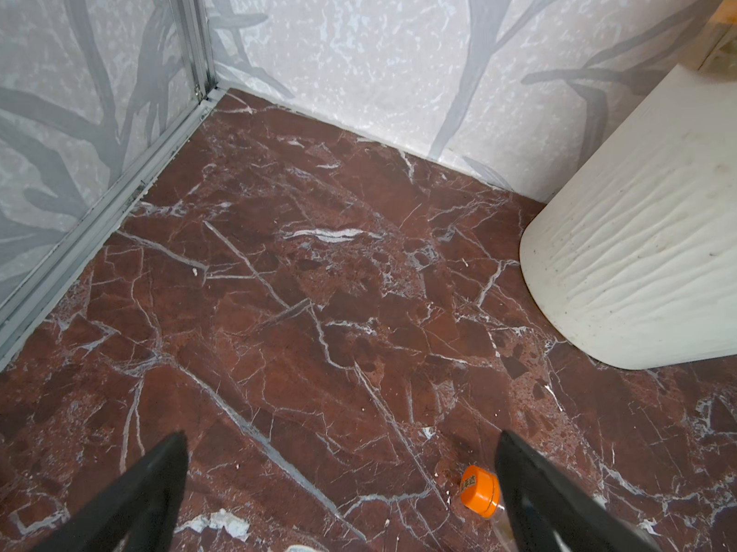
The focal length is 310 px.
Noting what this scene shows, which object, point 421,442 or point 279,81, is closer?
point 421,442

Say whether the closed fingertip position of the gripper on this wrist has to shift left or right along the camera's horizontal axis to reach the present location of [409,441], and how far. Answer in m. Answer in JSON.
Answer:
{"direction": "right", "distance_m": 0.047}

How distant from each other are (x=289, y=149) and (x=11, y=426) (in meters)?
0.39

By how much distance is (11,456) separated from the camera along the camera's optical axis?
0.692 feet

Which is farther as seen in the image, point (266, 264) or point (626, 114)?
point (626, 114)

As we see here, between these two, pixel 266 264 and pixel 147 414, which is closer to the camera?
pixel 147 414

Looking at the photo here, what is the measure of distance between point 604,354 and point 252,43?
1.954 feet

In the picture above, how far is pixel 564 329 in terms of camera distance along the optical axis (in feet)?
1.29

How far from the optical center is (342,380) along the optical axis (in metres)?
0.30

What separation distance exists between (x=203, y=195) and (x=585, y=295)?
0.44 m

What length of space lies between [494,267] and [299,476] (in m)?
0.32

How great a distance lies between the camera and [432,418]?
1.025ft

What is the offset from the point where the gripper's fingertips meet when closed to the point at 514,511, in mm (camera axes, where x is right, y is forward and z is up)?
(49, -5, -9)

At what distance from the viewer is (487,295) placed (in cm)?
40.0

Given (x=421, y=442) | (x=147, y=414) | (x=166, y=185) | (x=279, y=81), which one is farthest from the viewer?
(x=279, y=81)

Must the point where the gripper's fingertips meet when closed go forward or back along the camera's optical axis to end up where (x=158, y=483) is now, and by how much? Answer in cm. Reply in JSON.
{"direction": "back", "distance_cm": 1.8}

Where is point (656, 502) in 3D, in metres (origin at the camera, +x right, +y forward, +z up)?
(0.282, 0.336, -0.209)

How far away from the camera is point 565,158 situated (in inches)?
19.01

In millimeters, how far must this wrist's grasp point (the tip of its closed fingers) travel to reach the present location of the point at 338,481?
207

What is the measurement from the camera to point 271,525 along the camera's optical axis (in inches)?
9.41

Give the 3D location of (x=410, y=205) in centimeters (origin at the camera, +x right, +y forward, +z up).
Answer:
(5.5, 43.6, 9.1)

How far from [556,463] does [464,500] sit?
0.12 metres

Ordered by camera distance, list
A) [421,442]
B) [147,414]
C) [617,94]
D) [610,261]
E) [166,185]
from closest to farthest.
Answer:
[147,414]
[421,442]
[610,261]
[166,185]
[617,94]

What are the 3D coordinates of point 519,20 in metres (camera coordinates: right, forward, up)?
(0.169, 0.369, 0.272)

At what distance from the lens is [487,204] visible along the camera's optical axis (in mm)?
476

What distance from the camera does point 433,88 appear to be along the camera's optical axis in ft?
1.45

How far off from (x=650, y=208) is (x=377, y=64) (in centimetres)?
34.6
